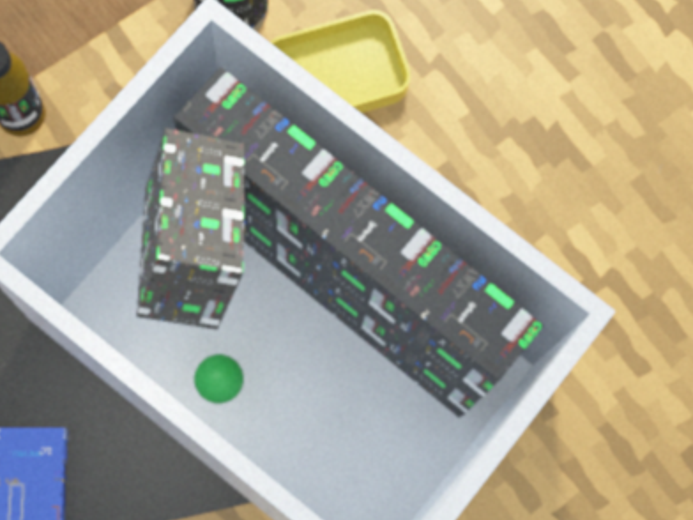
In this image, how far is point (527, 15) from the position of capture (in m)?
1.21

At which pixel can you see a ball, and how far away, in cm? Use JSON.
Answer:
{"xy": [218, 379], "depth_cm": 106.4}

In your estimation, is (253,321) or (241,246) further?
(253,321)

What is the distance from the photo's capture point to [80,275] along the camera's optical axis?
43.48 inches

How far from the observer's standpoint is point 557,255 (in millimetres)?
1154

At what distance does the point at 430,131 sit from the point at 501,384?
9.56 inches

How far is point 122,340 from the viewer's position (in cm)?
111.1

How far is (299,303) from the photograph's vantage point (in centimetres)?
112.7

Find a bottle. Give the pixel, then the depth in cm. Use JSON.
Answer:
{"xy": [7, 89], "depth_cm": 106.3}

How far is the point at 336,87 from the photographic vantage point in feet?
3.87

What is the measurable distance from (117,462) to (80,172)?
0.920 feet

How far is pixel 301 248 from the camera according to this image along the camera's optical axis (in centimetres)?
100.1

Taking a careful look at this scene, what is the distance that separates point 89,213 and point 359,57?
316 mm

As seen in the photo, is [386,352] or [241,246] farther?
[386,352]

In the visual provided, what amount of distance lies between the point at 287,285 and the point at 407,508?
0.22 m

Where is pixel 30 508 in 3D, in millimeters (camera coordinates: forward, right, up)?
(1059, -264, -207)

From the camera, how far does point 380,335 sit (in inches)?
41.54

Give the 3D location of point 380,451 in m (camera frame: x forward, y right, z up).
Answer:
(1.097, 0.030, -0.166)
